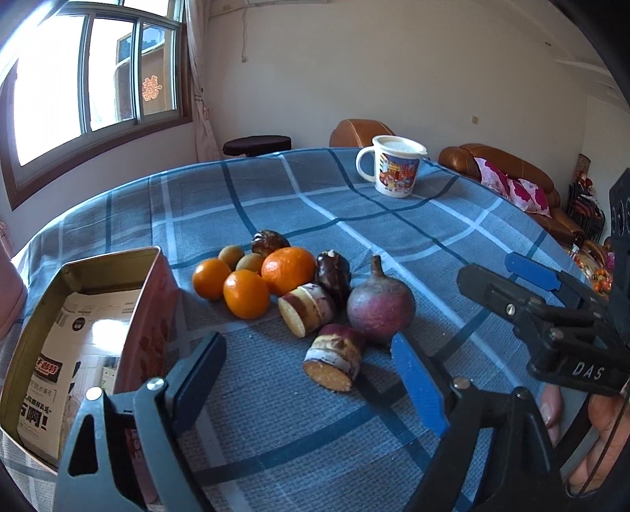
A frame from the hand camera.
Q: Out of the surface at (427, 146) and the surface at (355, 300), which one is the farther away?
Options: the surface at (427, 146) | the surface at (355, 300)
A: the surface at (427, 146)
Q: the depth at the surface at (317, 102)?
Options: 406 mm | 1929 mm | 4203 mm | 885 mm
A: 1929 mm
Q: What depth would a depth sensor at the camera report for the surface at (173, 234)?
Options: 176 mm | 273 mm
A: 273 mm
Q: Is the distance from the camera to the surface at (186, 269) smaller than the distance from the camera to the surface at (244, 170)?
Options: No | Yes
A: Yes
Q: Please estimate how far the surface at (317, 102) lies from the surface at (173, 234).
Options: 1093 mm | 519 mm | 4839 mm | 2300 mm
A: 2300 mm
Q: What's the depth to the surface at (206, 407)?
Options: 204 mm | 333 mm | 124 mm | 545 mm
A: 124 mm
